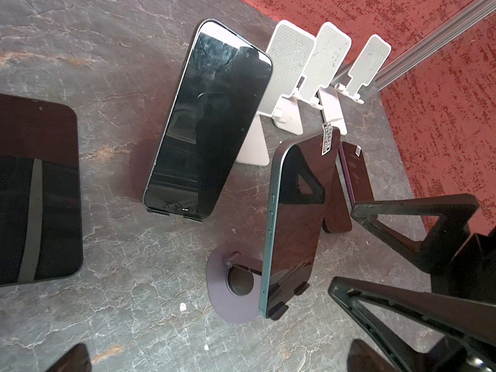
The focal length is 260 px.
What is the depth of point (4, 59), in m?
0.236
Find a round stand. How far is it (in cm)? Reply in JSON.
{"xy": [235, 298], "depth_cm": 28.9}
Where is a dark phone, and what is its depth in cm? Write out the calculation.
Position in the image: (25, 237)
Endpoints: (23, 283), (32, 99)
Size in the image = √((32 - 23)² + (283 - 99)²) = 184 px
Actual size ≈ 14.8 cm
Depth = focal length · actual size / size in the image = 260 · 14.8 / 184 = 20.9 cm
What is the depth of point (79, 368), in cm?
8.7
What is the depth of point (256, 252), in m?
0.324
